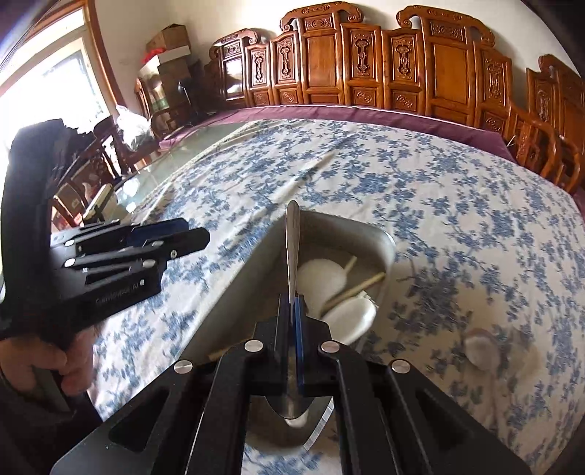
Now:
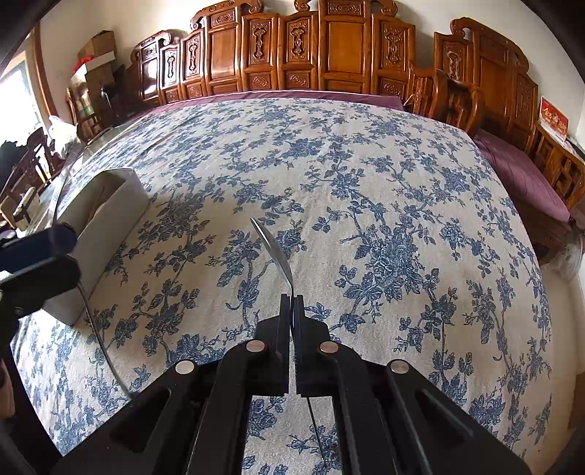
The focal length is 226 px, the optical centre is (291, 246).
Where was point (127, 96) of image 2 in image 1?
[205, 93]
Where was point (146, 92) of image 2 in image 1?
[229, 91]
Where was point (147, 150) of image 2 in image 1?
[309, 174]
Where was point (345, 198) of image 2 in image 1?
[542, 291]
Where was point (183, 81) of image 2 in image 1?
[275, 85]
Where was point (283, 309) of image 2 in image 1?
on the gripper
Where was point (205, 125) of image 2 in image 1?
[374, 156]
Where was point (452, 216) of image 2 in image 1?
[582, 303]
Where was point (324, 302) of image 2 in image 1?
[541, 379]
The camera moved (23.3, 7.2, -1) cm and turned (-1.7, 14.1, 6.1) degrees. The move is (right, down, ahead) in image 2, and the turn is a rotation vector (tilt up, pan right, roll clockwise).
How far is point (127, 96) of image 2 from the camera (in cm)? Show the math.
Match in image 1: (205, 93)
Lens distortion: too large to triangulate
Depth by eye ≈ 120.5 cm
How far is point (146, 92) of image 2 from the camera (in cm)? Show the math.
Match in image 1: (229, 91)
Lens distortion: too large to triangulate
Depth by eye ≈ 119.2 cm
